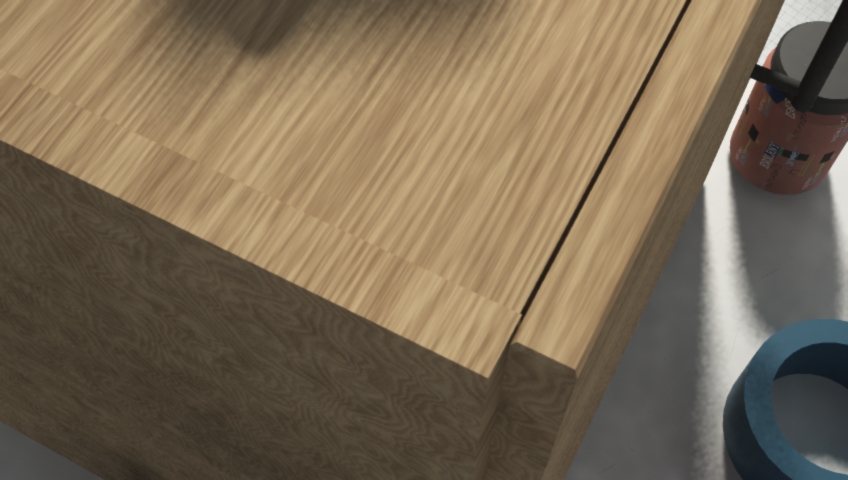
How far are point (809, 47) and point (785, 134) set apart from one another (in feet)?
0.174

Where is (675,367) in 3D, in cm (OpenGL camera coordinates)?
(15.2, -7.7, -65.3)

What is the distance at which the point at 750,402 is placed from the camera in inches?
23.31

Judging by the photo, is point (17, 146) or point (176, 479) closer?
point (17, 146)

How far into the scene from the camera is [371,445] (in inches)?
10.90

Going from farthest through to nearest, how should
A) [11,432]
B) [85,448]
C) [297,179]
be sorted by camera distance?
[11,432], [85,448], [297,179]

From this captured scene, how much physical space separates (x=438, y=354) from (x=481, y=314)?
12 millimetres

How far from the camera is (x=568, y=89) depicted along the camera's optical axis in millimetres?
231

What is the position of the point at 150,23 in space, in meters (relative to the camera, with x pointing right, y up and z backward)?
(-0.061, 0.048, -0.239)

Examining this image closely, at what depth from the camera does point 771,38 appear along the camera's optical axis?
1.580 meters

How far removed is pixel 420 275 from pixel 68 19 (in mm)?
101

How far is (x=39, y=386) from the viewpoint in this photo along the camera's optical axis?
18.11 inches

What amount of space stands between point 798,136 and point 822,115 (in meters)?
0.021

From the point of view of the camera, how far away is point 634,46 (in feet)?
0.777

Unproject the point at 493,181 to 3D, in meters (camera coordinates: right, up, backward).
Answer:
(0.014, 0.012, -0.220)

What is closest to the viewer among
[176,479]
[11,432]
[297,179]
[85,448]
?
[297,179]

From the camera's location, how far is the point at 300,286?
208 millimetres

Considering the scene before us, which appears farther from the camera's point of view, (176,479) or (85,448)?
(85,448)

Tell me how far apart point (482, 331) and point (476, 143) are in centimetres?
4.3

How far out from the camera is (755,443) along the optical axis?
0.585 metres

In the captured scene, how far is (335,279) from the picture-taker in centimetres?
20.9

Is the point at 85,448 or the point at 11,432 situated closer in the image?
the point at 85,448

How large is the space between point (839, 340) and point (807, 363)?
0.033 meters
